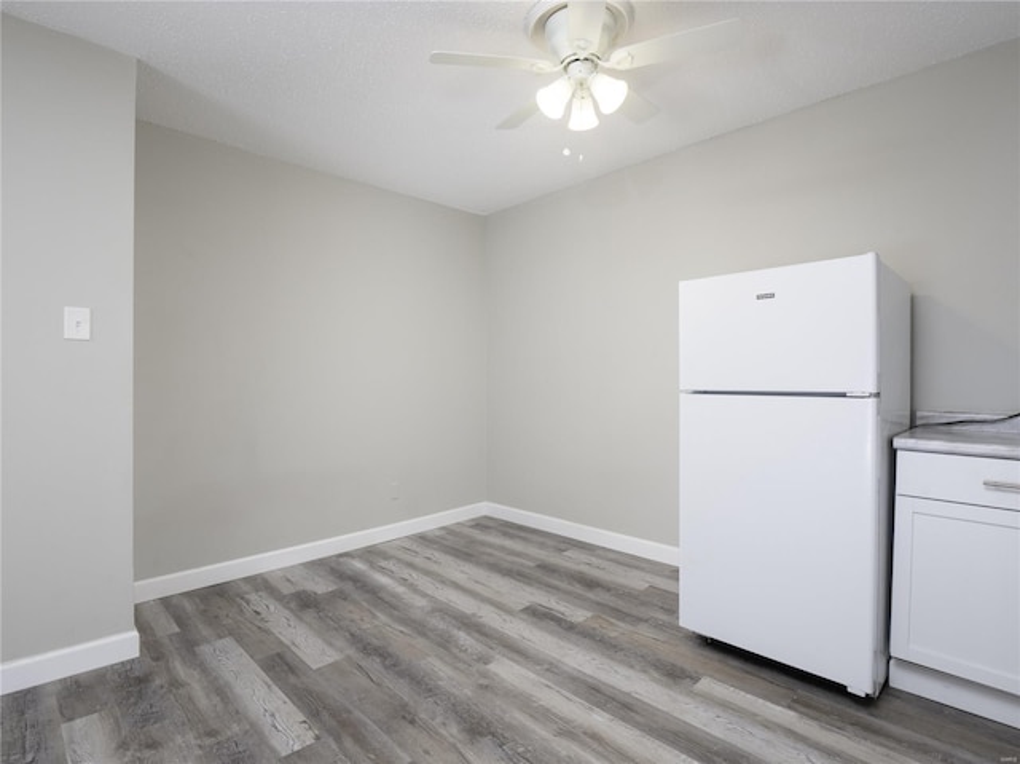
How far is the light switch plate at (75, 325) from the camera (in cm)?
197.5
